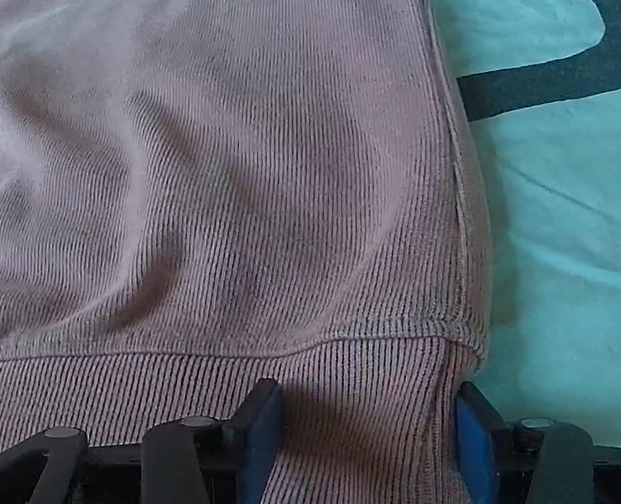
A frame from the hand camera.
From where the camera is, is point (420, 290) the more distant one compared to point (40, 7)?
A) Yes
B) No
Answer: B
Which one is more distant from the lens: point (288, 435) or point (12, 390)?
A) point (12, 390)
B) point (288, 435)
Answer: A
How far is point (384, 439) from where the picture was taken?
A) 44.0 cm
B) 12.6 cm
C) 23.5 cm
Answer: B
